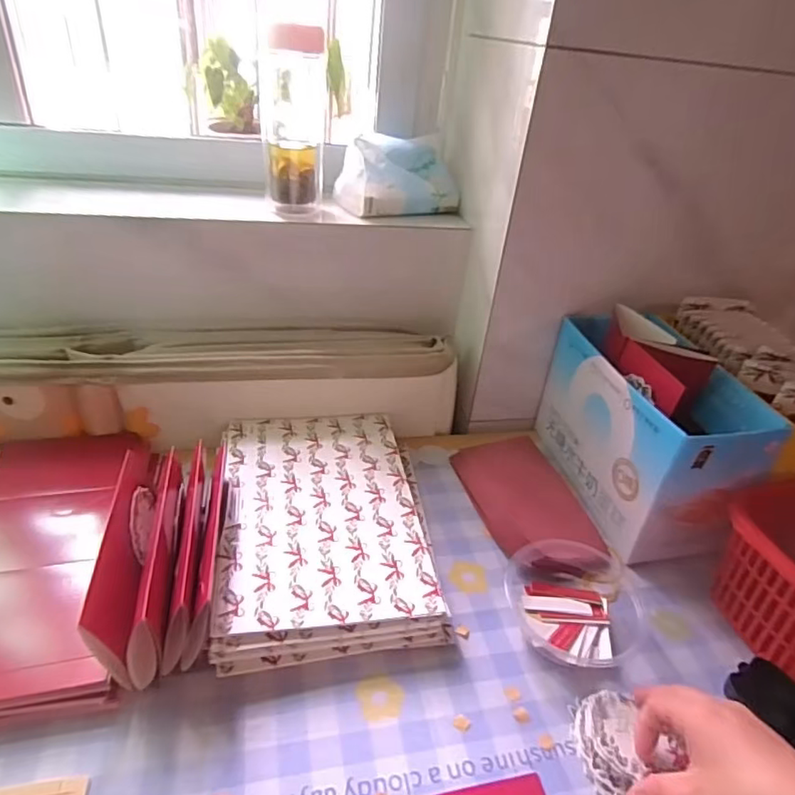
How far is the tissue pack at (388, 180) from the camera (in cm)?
67.9
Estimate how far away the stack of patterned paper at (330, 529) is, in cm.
53.0
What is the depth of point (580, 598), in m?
0.46
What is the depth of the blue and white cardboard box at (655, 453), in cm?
59.1
